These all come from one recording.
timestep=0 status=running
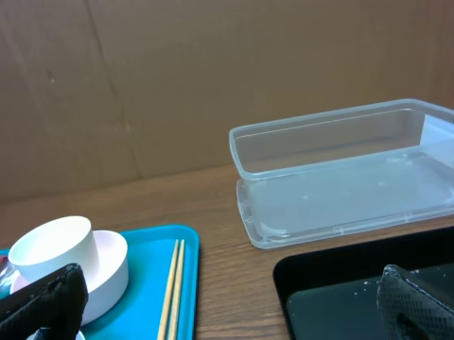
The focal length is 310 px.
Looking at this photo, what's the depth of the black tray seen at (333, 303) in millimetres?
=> 299mm
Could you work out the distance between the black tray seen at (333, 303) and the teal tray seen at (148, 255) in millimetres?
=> 237mm
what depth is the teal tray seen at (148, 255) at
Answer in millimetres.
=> 410mm
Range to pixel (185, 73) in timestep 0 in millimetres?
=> 564mm
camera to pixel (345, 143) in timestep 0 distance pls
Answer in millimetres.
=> 533mm
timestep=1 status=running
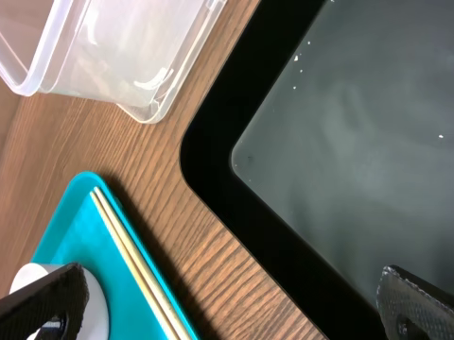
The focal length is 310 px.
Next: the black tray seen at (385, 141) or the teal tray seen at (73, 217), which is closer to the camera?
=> The black tray
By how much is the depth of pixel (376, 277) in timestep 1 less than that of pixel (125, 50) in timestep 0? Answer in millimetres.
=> 377mm
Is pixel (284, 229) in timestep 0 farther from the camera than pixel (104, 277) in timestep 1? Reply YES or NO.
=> YES
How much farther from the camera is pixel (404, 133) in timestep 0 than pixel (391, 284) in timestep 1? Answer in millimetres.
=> 442mm
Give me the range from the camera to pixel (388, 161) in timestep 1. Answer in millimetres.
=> 160mm
